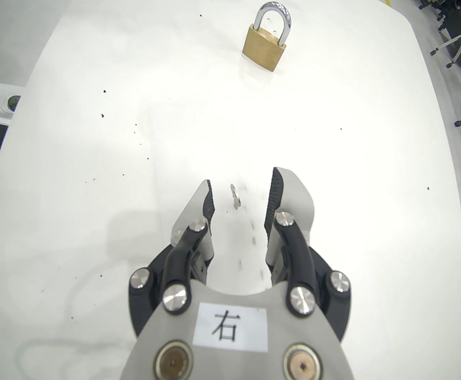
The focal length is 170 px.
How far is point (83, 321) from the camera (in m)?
0.116
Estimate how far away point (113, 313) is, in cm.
12.2
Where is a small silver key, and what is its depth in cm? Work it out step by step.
Pixel: (236, 195)
Endpoints: (233, 184), (238, 207)
Span in pixels = sqrt((238 - 233)^2 + (207 - 184)^2) = 24 px
Real span: about 2.3 cm
Distance from the camera = focal length * real span / span in pixels = 170 * 2.3 / 24 = 16.3 cm
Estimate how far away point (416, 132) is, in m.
0.246
